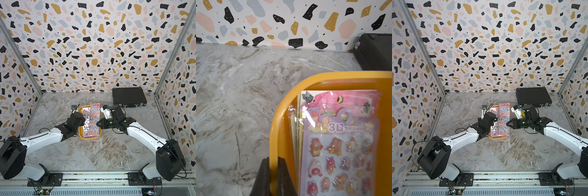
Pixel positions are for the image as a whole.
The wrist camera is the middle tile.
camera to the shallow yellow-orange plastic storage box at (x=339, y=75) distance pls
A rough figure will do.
104 millimetres.
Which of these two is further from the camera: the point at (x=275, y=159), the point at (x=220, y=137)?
The point at (x=220, y=137).
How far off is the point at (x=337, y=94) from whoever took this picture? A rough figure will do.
127 millimetres.
